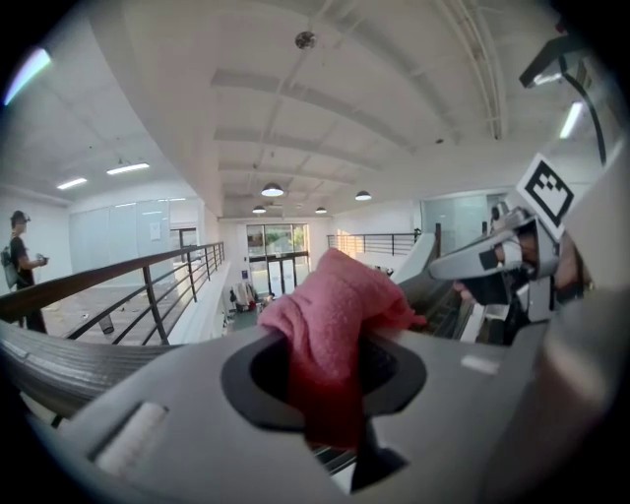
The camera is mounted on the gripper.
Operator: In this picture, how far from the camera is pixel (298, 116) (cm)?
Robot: Looks like 261.8 cm.
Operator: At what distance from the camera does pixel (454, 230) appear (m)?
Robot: The depth is 4.301 m.
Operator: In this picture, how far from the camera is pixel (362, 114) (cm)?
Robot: Roughly 255.0 cm.
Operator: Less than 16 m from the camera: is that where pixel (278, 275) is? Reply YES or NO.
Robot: YES
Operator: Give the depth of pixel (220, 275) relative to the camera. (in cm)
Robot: It's 374.0 cm away.
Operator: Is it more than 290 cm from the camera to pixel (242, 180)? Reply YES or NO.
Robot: YES
